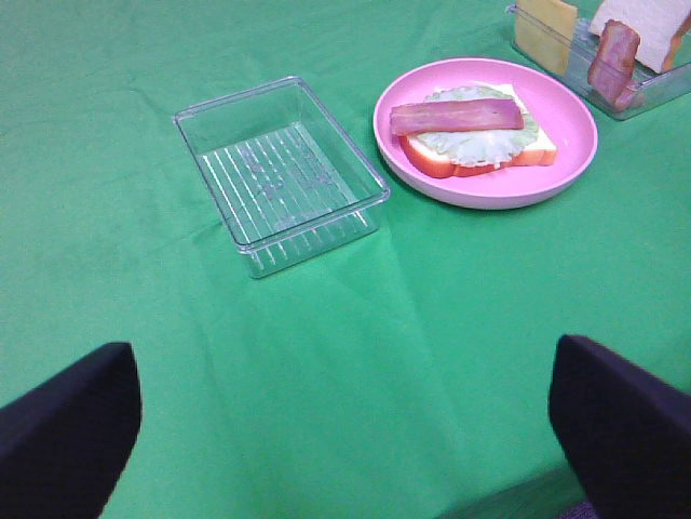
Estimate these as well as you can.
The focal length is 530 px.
The real-world length of the bacon strip at (478, 114) comes to approximately 12.5 centimetres.
The Euclidean distance from the plate at (507, 188) to the bacon strip at (478, 114) measures 8.0 centimetres.
The distance from the camera to the bread slice at (661, 22) is 58.2 centimetres.
Out of the cheese at (551, 51) and the plate at (507, 188), the one further from the camera is the cheese.
